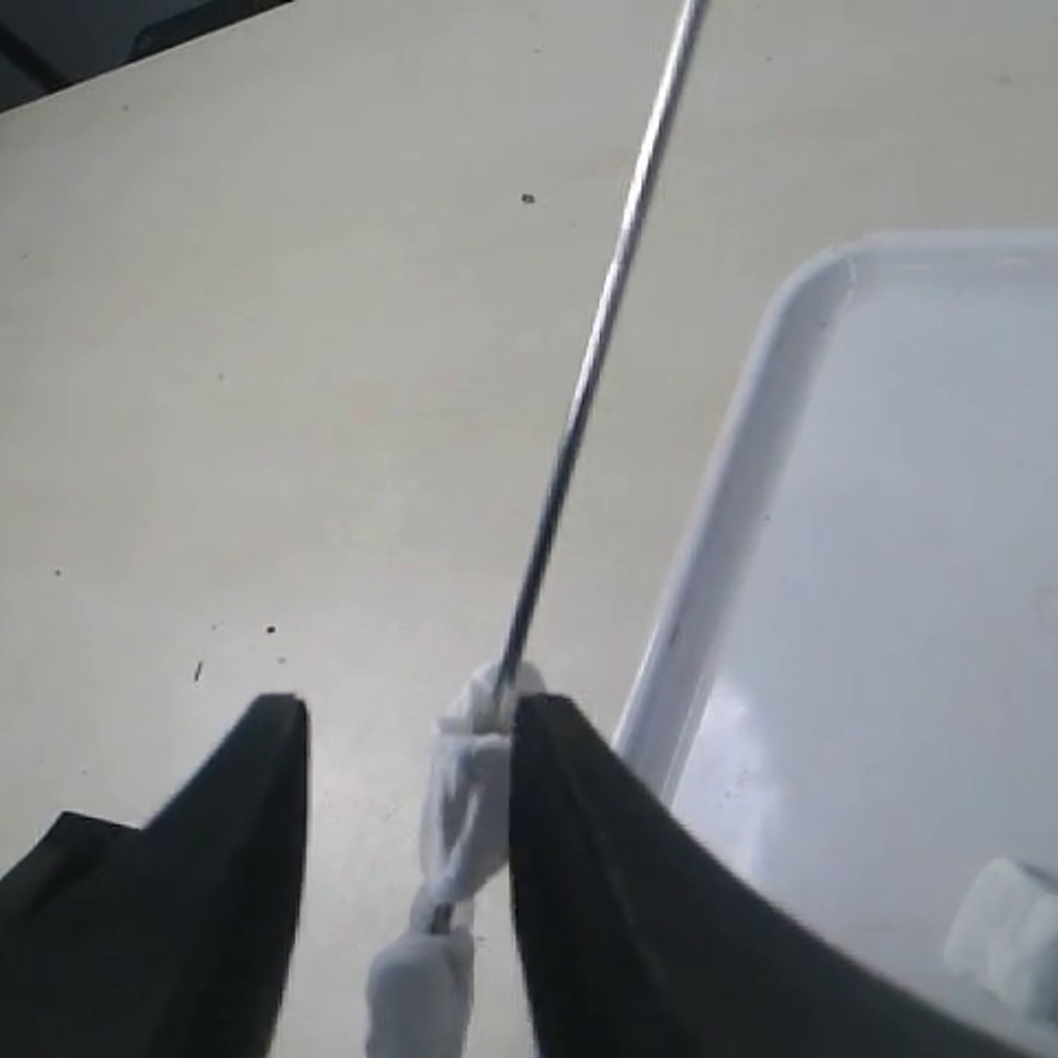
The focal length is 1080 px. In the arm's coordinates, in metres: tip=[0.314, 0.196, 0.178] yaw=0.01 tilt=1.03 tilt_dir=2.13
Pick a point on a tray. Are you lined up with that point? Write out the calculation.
Tray: at (878, 706)
Where the gripper would land if lowered straight down: (950, 918)
Offset right in the image ≈ -0.008 m
Offset up in the image ≈ 0.051 m
Image right, in the arm's axes = (cos(yaw), sin(yaw)) = (cos(0.01), sin(0.01)) = (1.000, 0.010)
Image up, in the arm's axes = (-sin(yaw), cos(yaw)) = (-0.010, 1.000)
Move = offset right × image right + offset up × image up = -0.008 × (1.000, 0.010) + 0.051 × (-0.010, 1.000) = (-0.009, 0.051) m
New position = tip + move = (0.314, 0.196) + (-0.009, 0.051) = (0.305, 0.247) m
Length of the move = √((-0.009)² + 0.051²) = 0.052 m
Lined up (within 0.02 m)? 0.052 ≥ 0.02, so no
